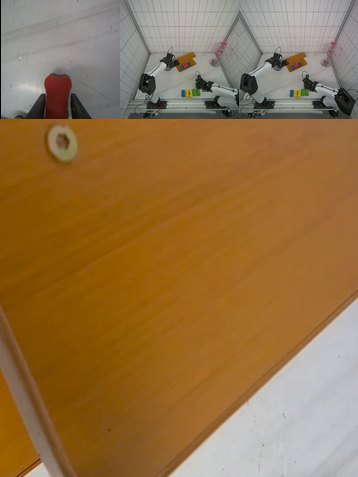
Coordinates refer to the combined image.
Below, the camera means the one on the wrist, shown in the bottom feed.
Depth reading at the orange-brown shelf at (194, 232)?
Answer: About 128 millimetres.
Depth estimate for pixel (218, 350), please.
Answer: About 133 millimetres.
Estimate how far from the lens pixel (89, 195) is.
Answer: About 105 millimetres.
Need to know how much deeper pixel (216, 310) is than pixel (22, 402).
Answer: About 40 millimetres.
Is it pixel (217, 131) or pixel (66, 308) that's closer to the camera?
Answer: Pixel (66, 308).
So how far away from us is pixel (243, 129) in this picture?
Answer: About 146 millimetres.
